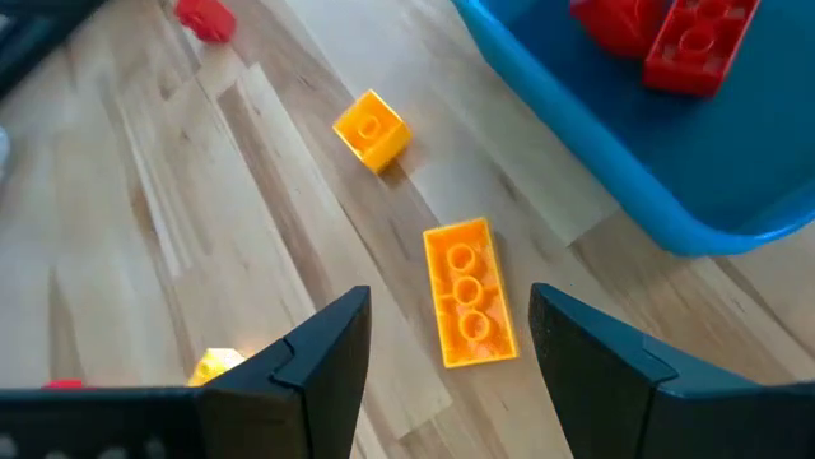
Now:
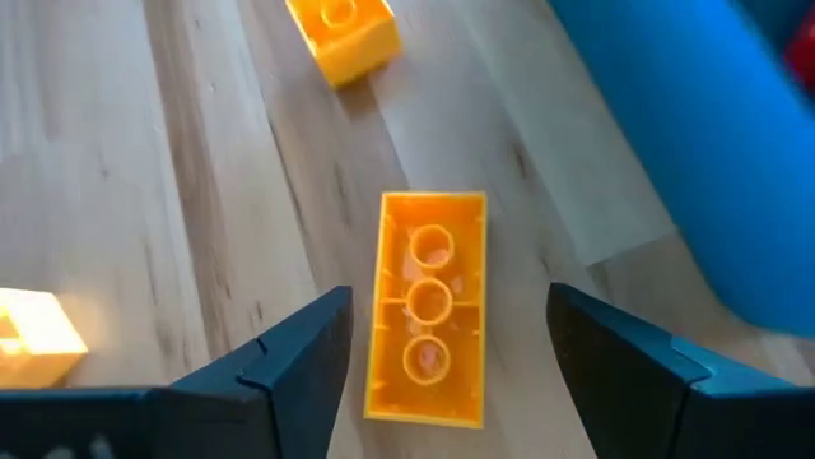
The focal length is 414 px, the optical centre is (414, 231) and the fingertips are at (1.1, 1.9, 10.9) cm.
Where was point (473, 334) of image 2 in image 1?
[498, 304]
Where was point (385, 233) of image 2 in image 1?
[430, 256]
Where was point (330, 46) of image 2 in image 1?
[368, 151]
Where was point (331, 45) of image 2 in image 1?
[369, 150]
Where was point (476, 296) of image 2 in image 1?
[495, 281]
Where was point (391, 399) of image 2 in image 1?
[459, 355]
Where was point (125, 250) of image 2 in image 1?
[271, 310]
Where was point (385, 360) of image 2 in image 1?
[449, 331]
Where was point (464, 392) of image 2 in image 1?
[501, 338]
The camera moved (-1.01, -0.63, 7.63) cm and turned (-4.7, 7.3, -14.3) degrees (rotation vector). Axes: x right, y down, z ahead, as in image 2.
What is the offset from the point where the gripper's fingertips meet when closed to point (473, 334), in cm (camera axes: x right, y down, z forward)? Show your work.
Match in image 1: (498, 304)
Lens distortion: small
Corrected for the turn = (498, 304) rotated by (4.7, -7.3, 14.3) degrees = (428, 280)
Disparity in y = 280 - 334 = -54 px
Pixels from centre = 280 - 231 = 49 px
Depth = (focal length * move down - pixels from centre * move ahead) / disparity = (414 * (-0.63) - 49 * 7.63) / (-54) = (-260.82 - 373.87) / (-54) = -634.69 / (-54) = 11.8 cm
Right of the camera = (x - centre x) * depth / focal length = (473 - 414) * 11.8 / 414 = 1.7 cm
Down from the camera = (y - centre y) * depth / focal length = (334 - 231) * 11.8 / 414 = 2.9 cm
From the fingertips = (right, down, depth) - fingertips = (1.7, 2.9, 11.8) - (1.1, 1.9, 10.9) = (0.6, 1.0, 0.9) cm
Between the fingers? maybe
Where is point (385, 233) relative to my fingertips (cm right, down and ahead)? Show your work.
Match in image 1: (430, 256)
Lens distortion: small
Corrected for the turn = (430, 256) rotated by (4.7, -7.3, 14.3) degrees = (375, 219)
Disparity in y = 219 - 233 = -14 px
Pixels from centre = 219 - 231 = -12 px
Depth = (focal length * move down - pixels from centre * move ahead) / disparity = (414 * (-0.63) - (-12) * 7.63) / (-14) = (-260.82 - (-91.56)) / (-14) = -169.26 / (-14) = 12.1 cm
Right of the camera = (x - centre x) * depth / focal length = (385 - 414) * 12.1 / 414 = -0.8 cm
Down from the camera = (y - centre y) * depth / focal length = (233 - 231) * 12.1 / 414 = 0.1 cm
From the fingertips = (right, down, depth) - fingertips = (-0.8, 0.1, 12.1) - (1.1, 1.9, 10.9) = (-1.9, -1.8, 1.2) cm
Between the fingers? no
